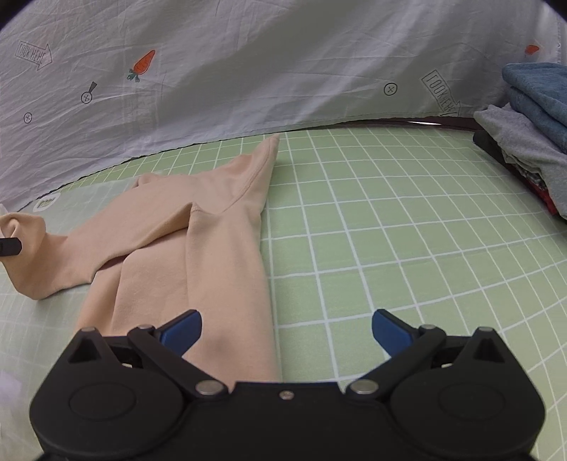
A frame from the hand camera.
Between the green grid mat at (389, 231) and the surface at (125, 51), how far is it? Answer: 20.9 inches
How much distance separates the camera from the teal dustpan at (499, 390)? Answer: Not in view
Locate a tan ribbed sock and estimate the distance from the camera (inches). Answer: Tan ribbed sock not visible
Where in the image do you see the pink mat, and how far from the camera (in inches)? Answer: Not in view
